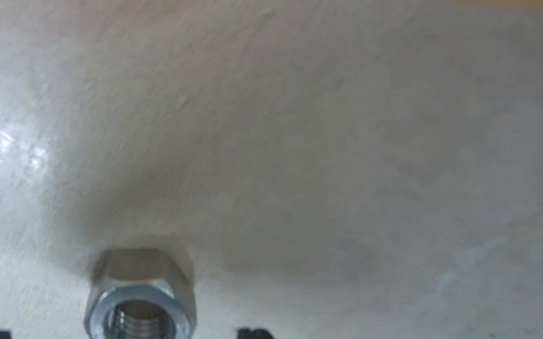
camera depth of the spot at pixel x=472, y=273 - 0.14 m
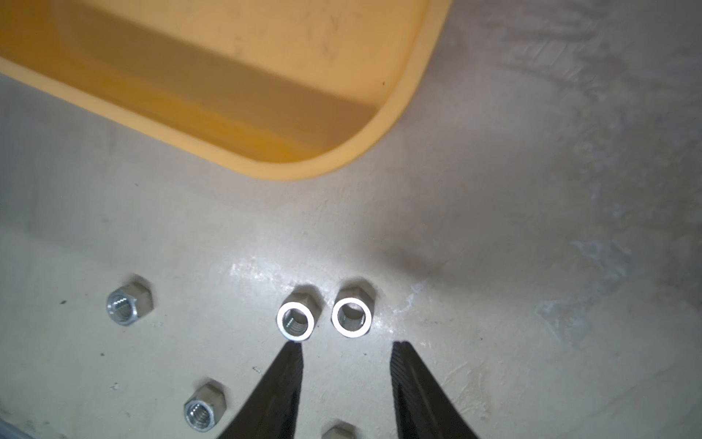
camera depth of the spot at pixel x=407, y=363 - 0.08 m
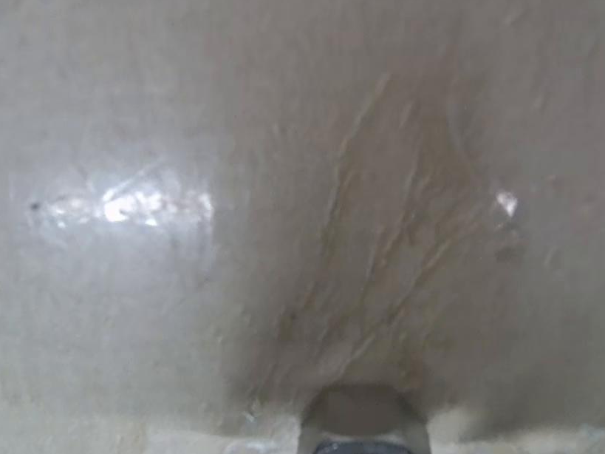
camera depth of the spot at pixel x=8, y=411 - 0.11 m
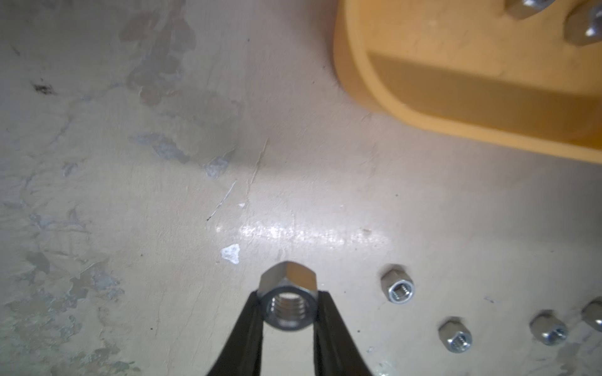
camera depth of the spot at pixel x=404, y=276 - 0.19 m
